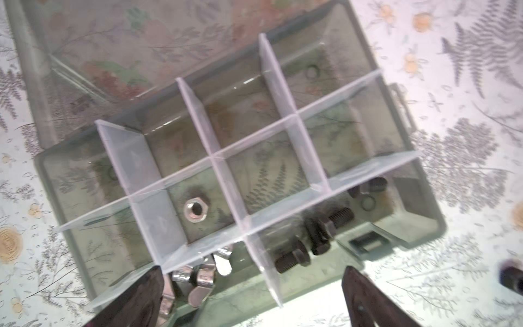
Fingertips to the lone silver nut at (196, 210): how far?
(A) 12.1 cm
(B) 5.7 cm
(A) 12.1 cm
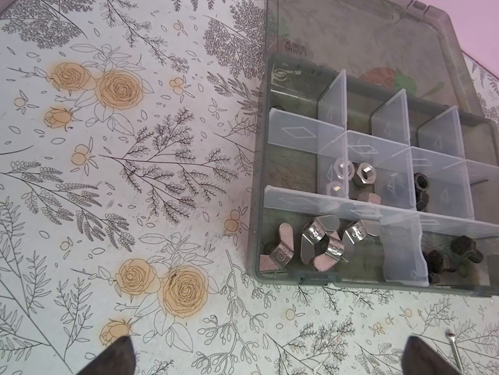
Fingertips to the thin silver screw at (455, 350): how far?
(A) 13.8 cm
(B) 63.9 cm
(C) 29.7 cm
(C) 29.7 cm
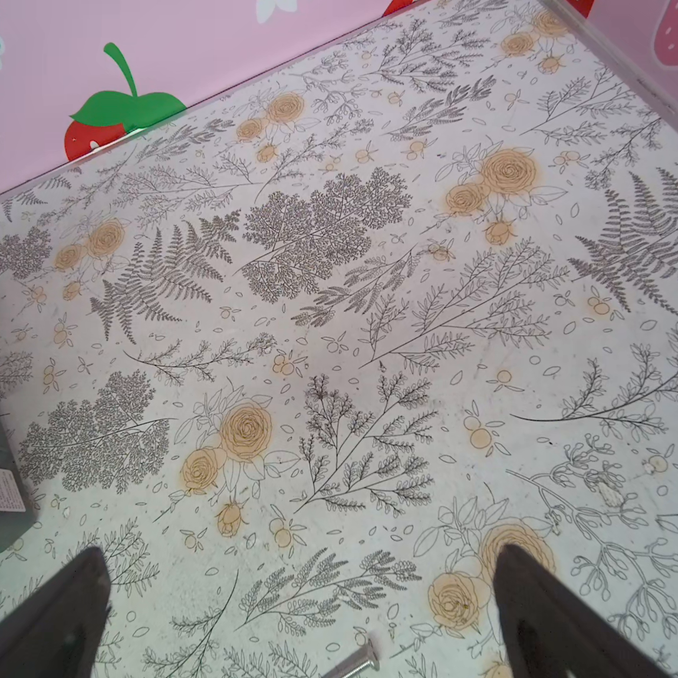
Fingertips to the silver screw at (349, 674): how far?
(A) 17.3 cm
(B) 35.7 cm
(A) 17.3 cm
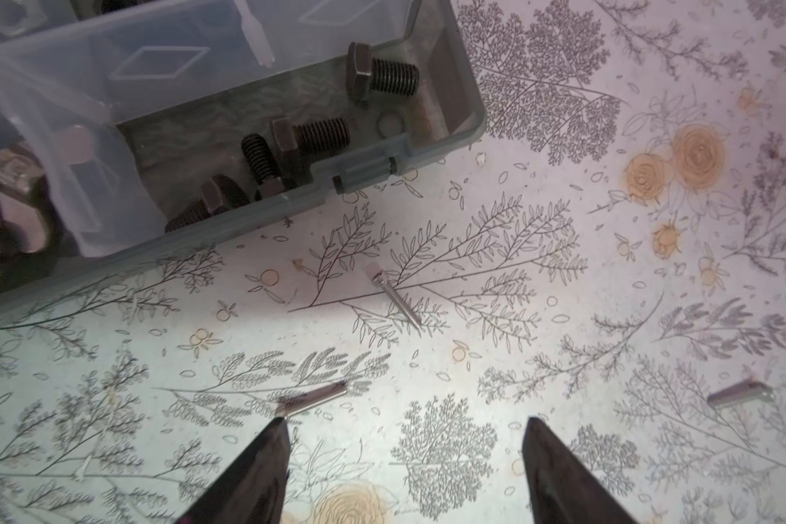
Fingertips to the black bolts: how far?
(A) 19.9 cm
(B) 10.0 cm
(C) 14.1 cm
(C) 14.1 cm
